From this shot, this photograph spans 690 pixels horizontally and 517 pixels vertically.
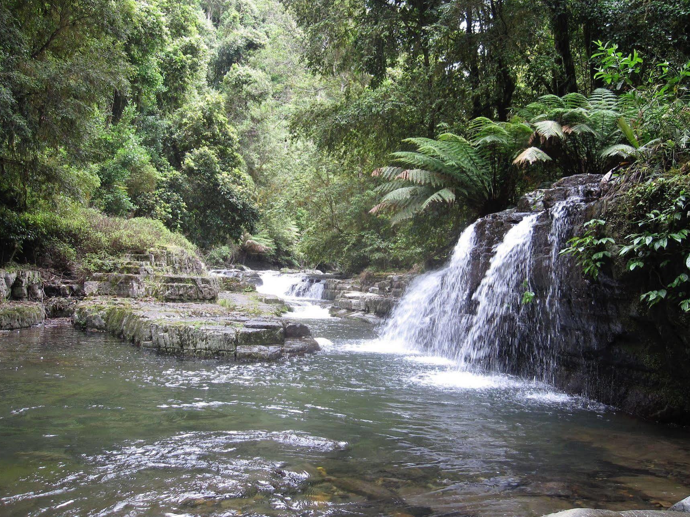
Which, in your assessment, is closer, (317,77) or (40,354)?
(40,354)

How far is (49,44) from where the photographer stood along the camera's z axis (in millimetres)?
8741

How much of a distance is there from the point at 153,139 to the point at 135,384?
16.1 meters

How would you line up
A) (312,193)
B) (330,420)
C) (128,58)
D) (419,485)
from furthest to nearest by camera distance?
(312,193), (128,58), (330,420), (419,485)

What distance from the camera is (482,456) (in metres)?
3.46

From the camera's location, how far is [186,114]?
781 inches

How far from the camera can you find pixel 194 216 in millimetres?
19828

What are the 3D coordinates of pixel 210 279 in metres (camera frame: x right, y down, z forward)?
(-3.09, 0.48, 11.27)

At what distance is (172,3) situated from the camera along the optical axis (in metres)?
16.7

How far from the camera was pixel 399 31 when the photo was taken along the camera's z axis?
1165 centimetres

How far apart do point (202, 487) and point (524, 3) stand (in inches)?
426

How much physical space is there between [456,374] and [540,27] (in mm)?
7439

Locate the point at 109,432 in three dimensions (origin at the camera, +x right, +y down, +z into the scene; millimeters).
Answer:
(-1691, 1247, 3533)

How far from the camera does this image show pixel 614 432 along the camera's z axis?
164 inches

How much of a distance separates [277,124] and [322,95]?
651 centimetres

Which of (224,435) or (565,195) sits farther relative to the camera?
(565,195)

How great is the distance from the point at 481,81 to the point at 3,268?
33.3 feet

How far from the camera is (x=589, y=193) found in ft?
19.7

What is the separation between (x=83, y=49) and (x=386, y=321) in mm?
8209

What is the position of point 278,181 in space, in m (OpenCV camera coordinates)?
(-3.78, -4.43, 27.86)

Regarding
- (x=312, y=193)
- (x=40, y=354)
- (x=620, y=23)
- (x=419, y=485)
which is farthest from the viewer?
(x=312, y=193)

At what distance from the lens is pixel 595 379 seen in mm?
5362

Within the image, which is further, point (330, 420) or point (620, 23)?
point (620, 23)
